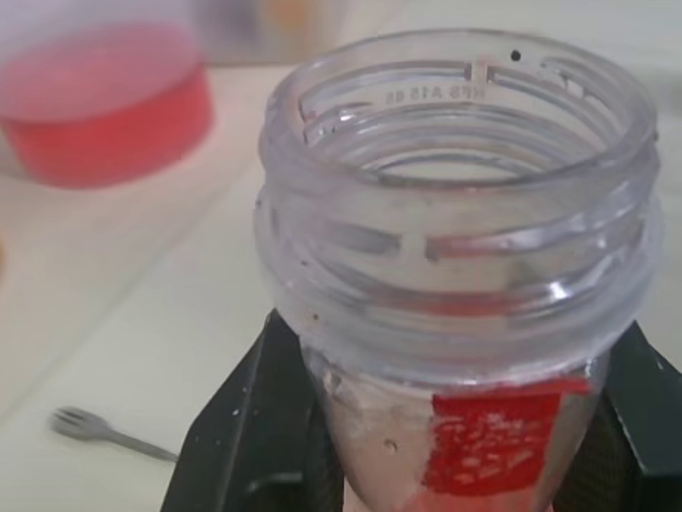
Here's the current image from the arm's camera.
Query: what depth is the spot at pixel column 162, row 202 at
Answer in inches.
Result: 18.1 in
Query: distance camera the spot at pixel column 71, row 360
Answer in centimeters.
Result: 36.0 cm
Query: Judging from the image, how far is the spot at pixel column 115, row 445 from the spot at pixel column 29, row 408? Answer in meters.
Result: 0.062 m
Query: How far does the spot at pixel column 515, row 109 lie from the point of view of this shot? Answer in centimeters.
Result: 7.1 cm
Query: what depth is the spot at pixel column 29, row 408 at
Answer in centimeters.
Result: 34.0 cm
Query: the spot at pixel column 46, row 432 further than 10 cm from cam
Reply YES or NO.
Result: YES
